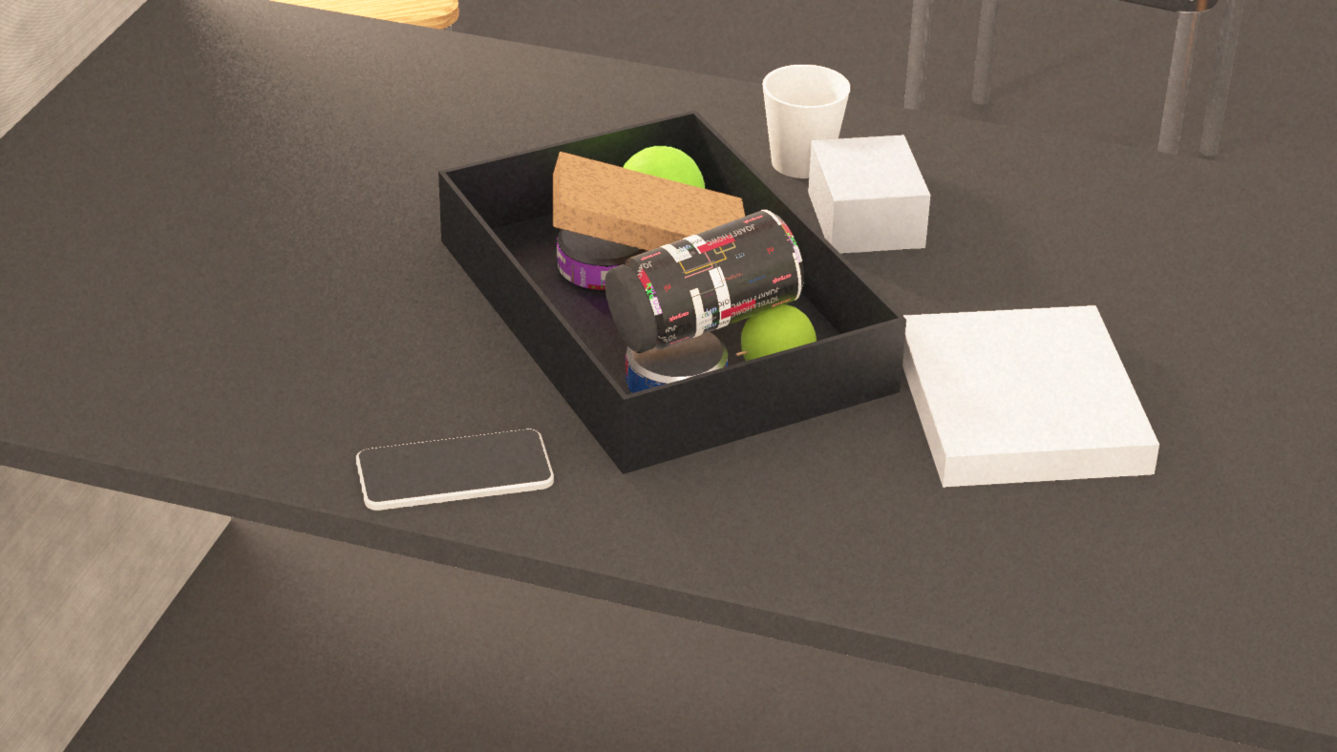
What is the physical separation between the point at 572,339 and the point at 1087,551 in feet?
1.463

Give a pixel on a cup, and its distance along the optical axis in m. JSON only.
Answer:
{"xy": [802, 114], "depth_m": 2.281}

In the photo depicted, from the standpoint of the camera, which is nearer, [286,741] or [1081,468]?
[1081,468]

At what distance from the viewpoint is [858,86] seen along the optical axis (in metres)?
4.030

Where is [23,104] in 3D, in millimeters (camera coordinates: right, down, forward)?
(-634, -267, 2395)

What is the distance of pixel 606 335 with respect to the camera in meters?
2.113

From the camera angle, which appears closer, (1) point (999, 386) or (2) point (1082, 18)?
(1) point (999, 386)

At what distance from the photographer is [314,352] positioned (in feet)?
6.852

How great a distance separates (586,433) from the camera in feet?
6.575

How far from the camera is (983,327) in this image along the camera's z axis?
208.2 centimetres

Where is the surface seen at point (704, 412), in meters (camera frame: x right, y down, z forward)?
(0.029, 0.030, 1.966)

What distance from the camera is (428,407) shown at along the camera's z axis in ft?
6.657

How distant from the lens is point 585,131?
239.9 centimetres

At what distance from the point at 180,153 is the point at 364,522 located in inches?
23.46

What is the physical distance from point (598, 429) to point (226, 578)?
1145 mm

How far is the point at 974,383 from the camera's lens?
2017 millimetres

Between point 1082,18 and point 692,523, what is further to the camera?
point 1082,18

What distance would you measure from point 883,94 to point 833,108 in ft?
5.742

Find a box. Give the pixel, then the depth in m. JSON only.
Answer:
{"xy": [868, 194], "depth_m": 2.204}
